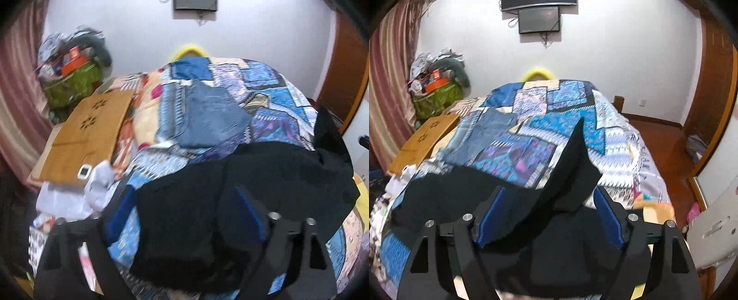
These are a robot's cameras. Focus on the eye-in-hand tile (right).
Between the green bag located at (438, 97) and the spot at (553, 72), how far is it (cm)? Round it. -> 127 cm
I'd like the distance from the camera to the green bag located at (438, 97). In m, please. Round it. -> 1.07 m
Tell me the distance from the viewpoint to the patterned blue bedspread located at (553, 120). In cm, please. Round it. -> 46 cm
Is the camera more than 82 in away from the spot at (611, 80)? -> no
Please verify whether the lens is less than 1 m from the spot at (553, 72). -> no
